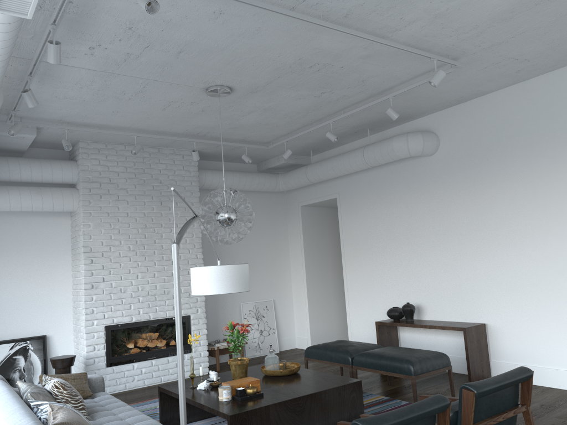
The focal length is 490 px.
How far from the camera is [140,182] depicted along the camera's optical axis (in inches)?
263

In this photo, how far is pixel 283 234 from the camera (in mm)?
8702

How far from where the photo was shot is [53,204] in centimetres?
614

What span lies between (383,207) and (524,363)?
8.69 feet

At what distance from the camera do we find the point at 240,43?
3.93 m

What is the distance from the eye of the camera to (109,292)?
6265mm

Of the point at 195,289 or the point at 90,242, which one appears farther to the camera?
the point at 90,242

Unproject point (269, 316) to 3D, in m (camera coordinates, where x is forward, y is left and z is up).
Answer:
(8.25, 0.24, -1.74)

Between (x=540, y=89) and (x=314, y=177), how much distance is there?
11.0 ft

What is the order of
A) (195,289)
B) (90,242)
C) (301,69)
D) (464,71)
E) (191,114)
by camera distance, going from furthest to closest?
(90,242)
(191,114)
(464,71)
(301,69)
(195,289)

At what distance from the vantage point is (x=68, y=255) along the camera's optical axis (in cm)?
660

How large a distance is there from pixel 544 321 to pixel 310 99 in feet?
11.2

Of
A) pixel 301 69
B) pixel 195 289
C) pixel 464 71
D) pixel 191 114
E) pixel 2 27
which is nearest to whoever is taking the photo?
pixel 2 27

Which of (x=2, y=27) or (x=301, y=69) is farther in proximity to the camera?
(x=301, y=69)

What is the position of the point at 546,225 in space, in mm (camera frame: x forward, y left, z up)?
(5090, -2729, -135)

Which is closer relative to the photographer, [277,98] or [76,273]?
[277,98]

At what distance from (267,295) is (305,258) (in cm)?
91

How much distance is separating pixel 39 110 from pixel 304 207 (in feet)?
15.0

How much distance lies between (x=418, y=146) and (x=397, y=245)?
142 cm

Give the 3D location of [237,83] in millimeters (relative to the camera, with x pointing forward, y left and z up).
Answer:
(4783, 445, 1254)

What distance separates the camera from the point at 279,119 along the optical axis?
6.05 m

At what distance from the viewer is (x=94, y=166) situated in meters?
6.36

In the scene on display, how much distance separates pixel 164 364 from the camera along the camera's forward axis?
657 cm
